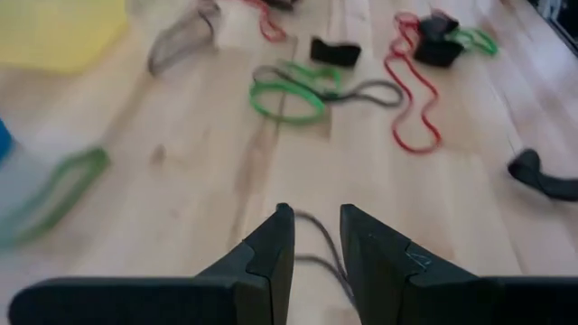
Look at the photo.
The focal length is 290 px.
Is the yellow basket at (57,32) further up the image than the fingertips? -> Yes.
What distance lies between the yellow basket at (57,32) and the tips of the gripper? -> 26.0 centimetres.
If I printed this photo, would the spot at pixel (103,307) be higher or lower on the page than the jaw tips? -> Lower.
